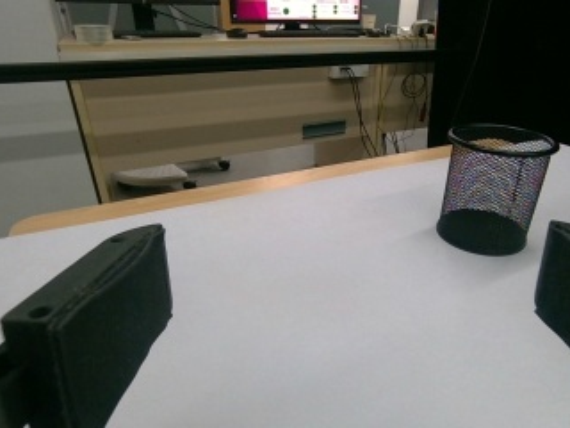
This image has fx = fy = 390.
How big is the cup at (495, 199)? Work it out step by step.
Real size ~ 12.4 cm
Endpoints: (489, 253), (505, 126)
Apparent size = sqrt((505 - 489)**2 + (253 - 126)**2) = 128 px
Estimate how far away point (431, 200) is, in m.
0.450
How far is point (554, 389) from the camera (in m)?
0.218
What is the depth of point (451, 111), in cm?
152.8
